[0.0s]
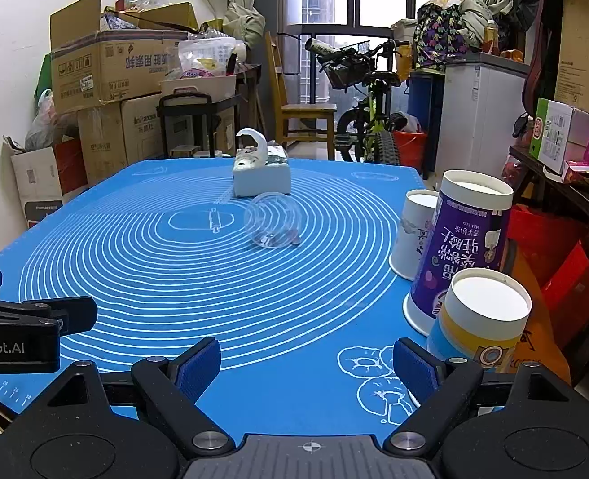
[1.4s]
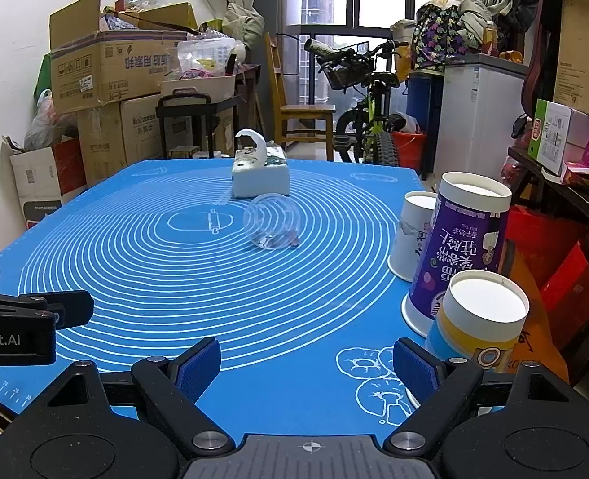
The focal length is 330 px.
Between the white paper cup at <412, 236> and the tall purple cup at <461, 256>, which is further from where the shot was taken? The white paper cup.
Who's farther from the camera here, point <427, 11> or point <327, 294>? Point <427, 11>.
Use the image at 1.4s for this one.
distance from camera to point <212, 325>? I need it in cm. Approximately 26.6 cm.
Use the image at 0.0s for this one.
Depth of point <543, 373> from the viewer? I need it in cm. Approximately 6.9 cm.
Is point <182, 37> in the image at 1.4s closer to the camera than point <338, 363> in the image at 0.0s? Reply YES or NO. NO.
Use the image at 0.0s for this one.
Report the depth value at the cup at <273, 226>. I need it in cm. Approximately 42.9 cm.
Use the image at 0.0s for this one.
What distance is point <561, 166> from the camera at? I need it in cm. Approximately 70.5 cm.
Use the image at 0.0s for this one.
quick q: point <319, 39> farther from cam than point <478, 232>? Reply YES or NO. YES.
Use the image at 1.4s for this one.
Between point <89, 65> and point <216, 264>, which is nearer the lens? Point <216, 264>.
